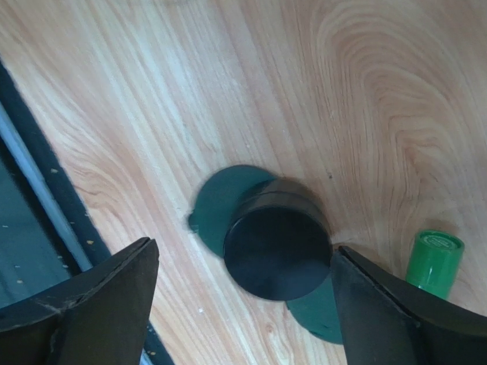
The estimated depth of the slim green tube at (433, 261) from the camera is 5.9 inches.
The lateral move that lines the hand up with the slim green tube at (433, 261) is 3.1 inches to the right.
